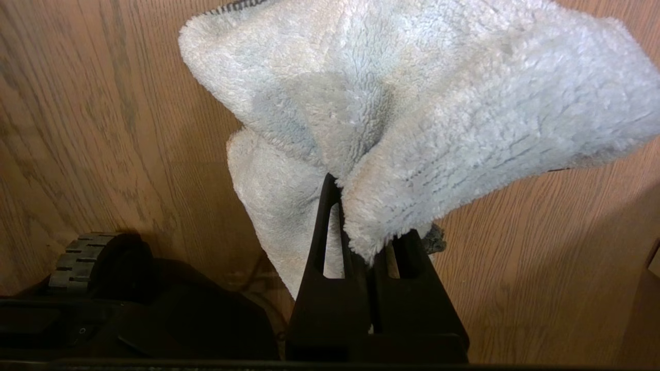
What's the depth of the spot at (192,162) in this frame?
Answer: approximately 48 centimeters
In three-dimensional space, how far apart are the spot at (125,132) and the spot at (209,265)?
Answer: approximately 24 centimeters
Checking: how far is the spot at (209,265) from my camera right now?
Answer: approximately 55 centimeters
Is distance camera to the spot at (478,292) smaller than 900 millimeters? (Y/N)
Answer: Y
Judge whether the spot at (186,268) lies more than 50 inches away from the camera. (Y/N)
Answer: N
